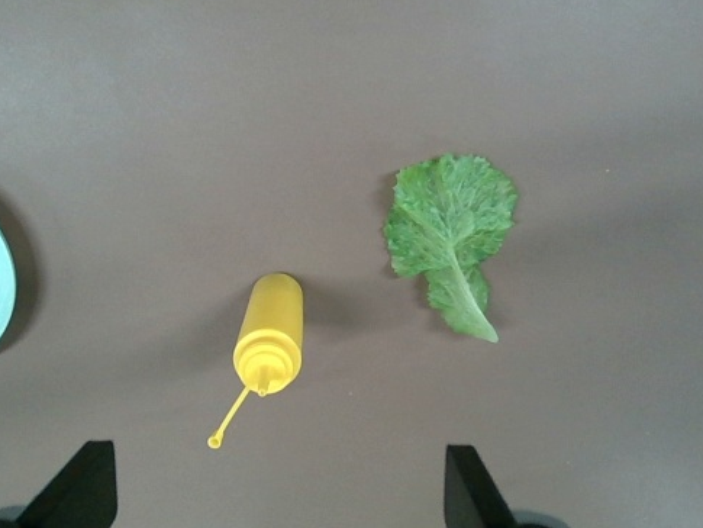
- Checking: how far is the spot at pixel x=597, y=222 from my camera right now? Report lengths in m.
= 0.520
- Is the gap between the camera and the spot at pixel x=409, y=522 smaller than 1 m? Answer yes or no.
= yes
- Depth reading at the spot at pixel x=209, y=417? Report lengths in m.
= 0.560
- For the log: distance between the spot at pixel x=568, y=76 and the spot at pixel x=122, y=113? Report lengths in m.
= 0.381
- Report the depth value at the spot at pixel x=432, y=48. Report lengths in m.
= 0.466
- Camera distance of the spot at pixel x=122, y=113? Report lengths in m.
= 0.466
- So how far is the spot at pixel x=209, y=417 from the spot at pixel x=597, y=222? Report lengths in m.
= 0.416
